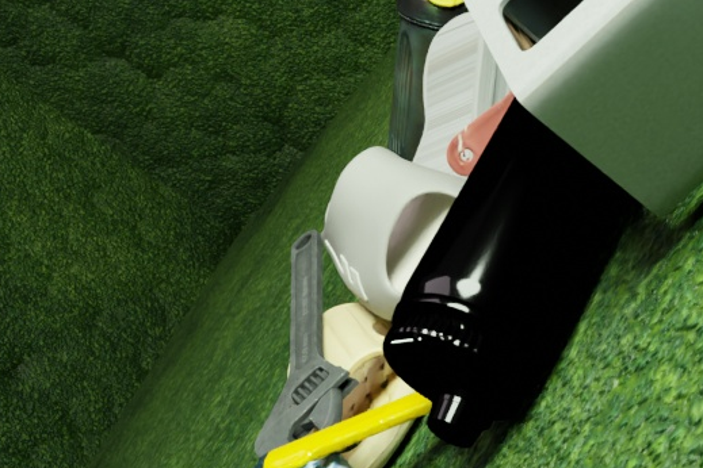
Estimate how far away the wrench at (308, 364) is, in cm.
84.6
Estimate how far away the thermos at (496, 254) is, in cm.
67.5
